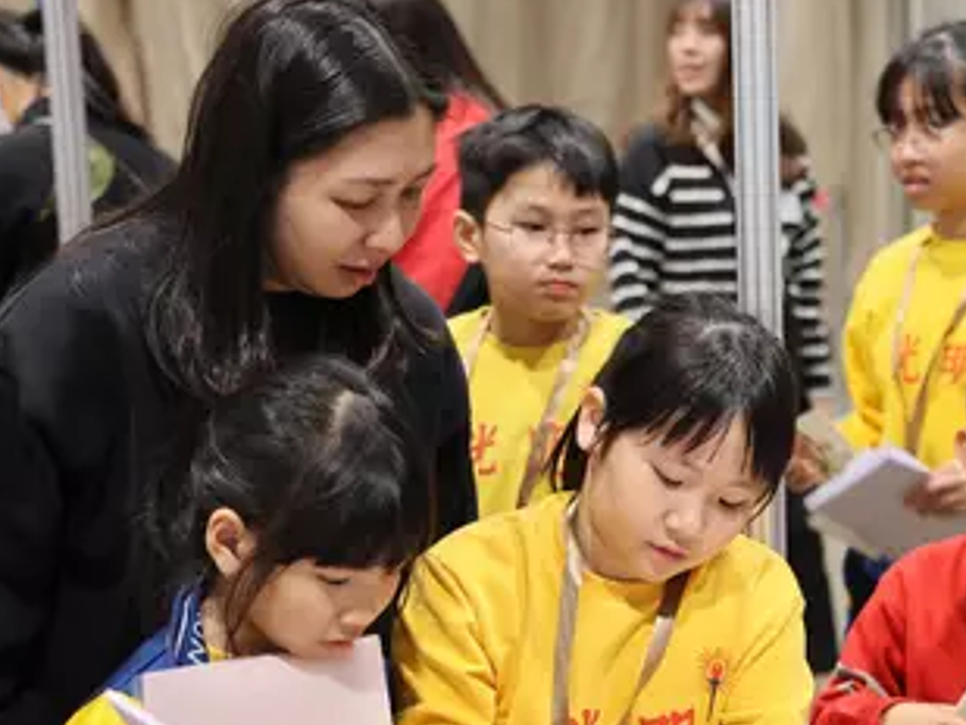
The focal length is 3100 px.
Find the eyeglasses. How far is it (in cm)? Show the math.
Location: (558, 235)
Edges: (489, 226), (604, 245)
Size in the image = √((604 - 489)² + (245 - 226)²) = 117 px
Physical size ≈ 13.4 cm
Distance = focal length × physical size / size in the image = 3100 × 13.4 / 117 = 355.0 cm
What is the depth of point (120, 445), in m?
2.517
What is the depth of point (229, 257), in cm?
250.0
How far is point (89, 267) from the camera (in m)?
2.507
